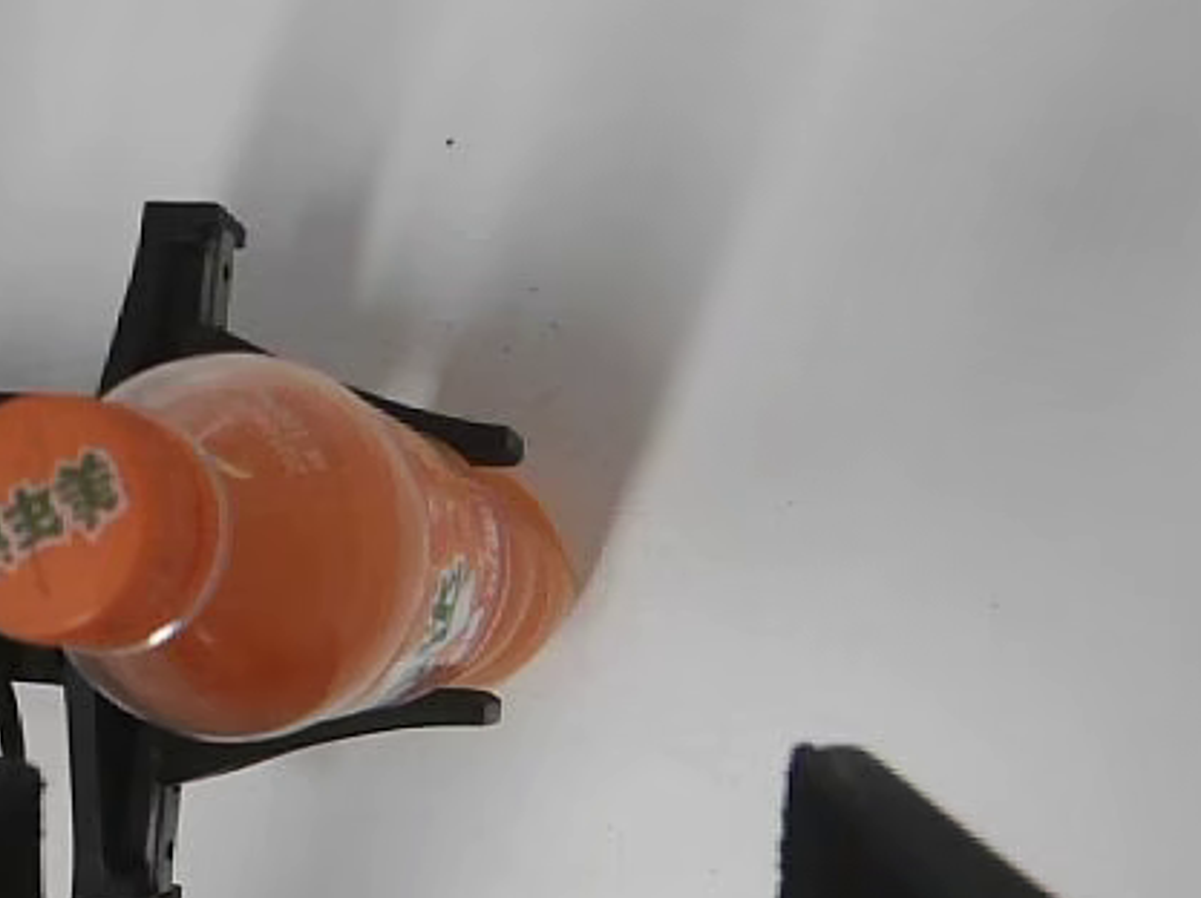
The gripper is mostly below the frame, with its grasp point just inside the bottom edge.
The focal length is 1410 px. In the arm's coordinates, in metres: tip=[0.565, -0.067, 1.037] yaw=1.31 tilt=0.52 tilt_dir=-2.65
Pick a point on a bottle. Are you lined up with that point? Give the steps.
Bottle: pixel (396, 574)
Going straight down, the gripper lands at: (766, 608)
Offset right in the image ≈ -0.039 m
Offset up in the image ≈ 0.019 m
Image right, in the arm's axes = (cos(yaw), sin(yaw)) = (cos(1.31), sin(1.31)) = (0.258, 0.966)
Image up, in the arm's axes = (-sin(yaw), cos(yaw)) = (-0.966, 0.258)
Move = offset right * image right + offset up * image up = -0.039 * (0.258, 0.966) + 0.019 * (-0.966, 0.258) = (-0.028, -0.033) m
New position = tip + move = (0.565, -0.067) + (-0.028, -0.033) = (0.537, -0.100) m
Length of the move = sqrt((-0.028)^2 + (-0.033)^2) = 0.043 m
Lined up (within 0.02 m)? 0.043 >= 0.02, so no
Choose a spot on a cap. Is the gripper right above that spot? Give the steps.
Cap: pixel (73, 528)
Going straight down, the gripper lands at: (766, 608)
Offset right in the image ≈ -0.057 m
Offset up in the image ≈ 0.027 m
Image right, in the arm's axes = (cos(yaw), sin(yaw)) = (cos(1.31), sin(1.31)) = (0.258, 0.966)
Image up, in the arm's axes = (-sin(yaw), cos(yaw)) = (-0.966, 0.258)
Move = offset right * image right + offset up * image up = -0.057 * (0.258, 0.966) + 0.027 * (-0.966, 0.258) = (-0.041, -0.048) m
New position = tip + move = (0.565, -0.067) + (-0.041, -0.048) = (0.524, -0.115) m
Length of the move = sqrt((-0.041)^2 + (-0.048)^2) = 0.063 m
Lined up (within 0.02 m)? 0.063 >= 0.02, so no
